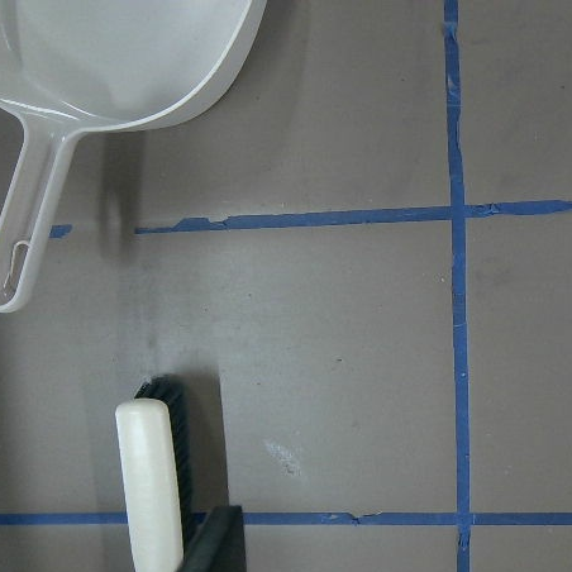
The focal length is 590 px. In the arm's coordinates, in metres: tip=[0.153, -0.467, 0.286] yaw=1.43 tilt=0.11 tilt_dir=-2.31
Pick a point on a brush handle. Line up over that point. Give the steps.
Brush handle: at (142, 418)
Where the gripper would land: (425, 358)
Offset right in the picture ≈ -0.202 m
Offset up in the picture ≈ -0.034 m
Picture right, in the arm's axes = (cos(yaw), sin(yaw)) = (cos(1.43), sin(1.43)) = (0.140, 0.990)
Picture up, in the arm's axes = (-sin(yaw), cos(yaw)) = (-0.990, 0.140)
Move = offset right · picture right + offset up · picture up = -0.202 · (0.140, 0.990) + (-0.034) · (-0.990, 0.140) = (0.005, -0.205) m
New position = tip + move = (0.153, -0.467) + (0.005, -0.205) = (0.158, -0.672) m
Length of the move = √(0.005² + (-0.205)²) = 0.205 m
Lined up before the move (within 0.02 m)? 0.205 ≥ 0.02, so no
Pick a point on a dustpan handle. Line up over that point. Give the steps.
Dustpan handle: at (24, 224)
Where the gripper would land: (425, 358)
Offset right in the picture ≈ -0.265 m
Offset up in the picture ≈ 0.104 m
Picture right, in the arm's axes = (cos(yaw), sin(yaw)) = (cos(1.43), sin(1.43)) = (0.140, 0.990)
Picture up, in the arm's axes = (-sin(yaw), cos(yaw)) = (-0.990, 0.140)
Move = offset right · picture right + offset up · picture up = -0.265 · (0.140, 0.990) + 0.104 · (-0.990, 0.140) = (-0.140, -0.248) m
New position = tip + move = (0.153, -0.467) + (-0.140, -0.248) = (0.013, -0.715) m
Length of the move = √((-0.140)² + (-0.248)²) = 0.285 m
Lined up before the move (within 0.02 m)? 0.285 ≥ 0.02, so no
